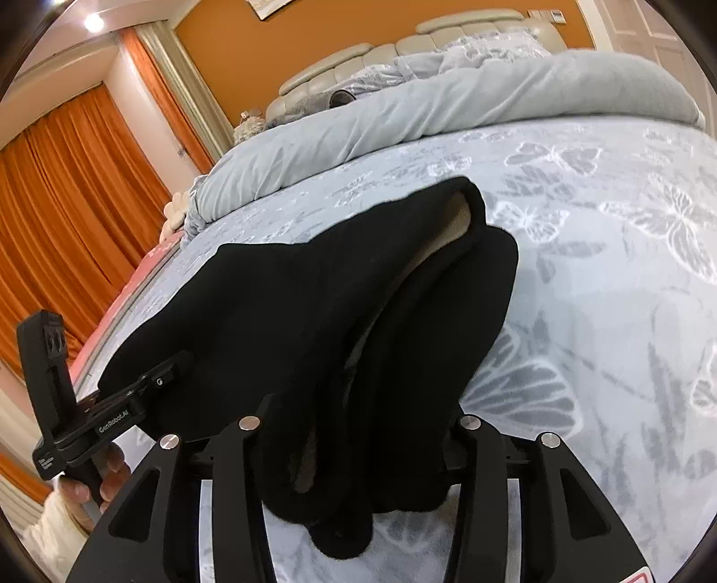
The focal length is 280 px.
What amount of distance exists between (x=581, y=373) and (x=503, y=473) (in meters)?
0.085

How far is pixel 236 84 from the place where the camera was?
4.885 ft

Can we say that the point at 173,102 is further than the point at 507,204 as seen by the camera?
Yes

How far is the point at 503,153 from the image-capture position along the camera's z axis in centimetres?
31.4

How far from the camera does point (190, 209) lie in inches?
35.71

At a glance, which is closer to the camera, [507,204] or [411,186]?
[507,204]

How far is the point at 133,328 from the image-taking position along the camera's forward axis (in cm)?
52.3

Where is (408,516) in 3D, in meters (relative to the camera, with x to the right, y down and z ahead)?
(0.021, 0.093, 0.093)

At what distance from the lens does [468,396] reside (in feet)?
0.407

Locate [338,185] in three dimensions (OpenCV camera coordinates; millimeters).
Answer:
(-41, -221, 496)

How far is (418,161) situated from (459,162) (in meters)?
0.086

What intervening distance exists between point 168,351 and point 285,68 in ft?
6.651

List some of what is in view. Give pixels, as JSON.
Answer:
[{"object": "pants", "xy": [278, 323]}]

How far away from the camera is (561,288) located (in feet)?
0.453

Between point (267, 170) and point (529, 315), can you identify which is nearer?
point (529, 315)

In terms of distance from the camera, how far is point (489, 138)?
384 mm

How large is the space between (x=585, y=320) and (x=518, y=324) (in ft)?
0.138

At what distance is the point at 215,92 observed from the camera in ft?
5.146
